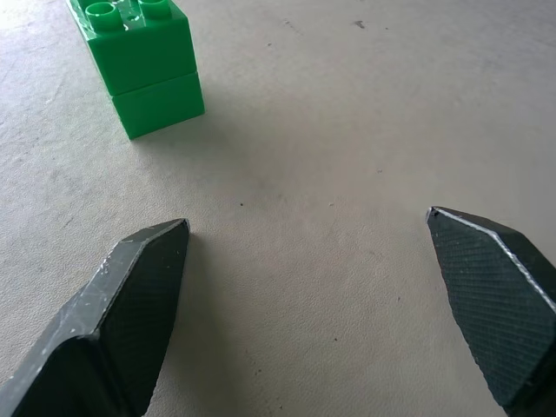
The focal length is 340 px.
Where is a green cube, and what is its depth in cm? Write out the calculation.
Position in the image: (143, 63)
Edge pixels: (90, 48), (186, 20)
Span in the image = sqrt((186 - 90)**2 + (48 - 20)**2) = 100 px
Physical span ~ 3.0 cm
Depth = focal length * physical span / span in the image = 340 * 3.0 / 100 = 10.2 cm
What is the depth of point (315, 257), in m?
0.102
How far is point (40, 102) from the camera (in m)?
0.141
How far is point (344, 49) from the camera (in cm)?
17.3
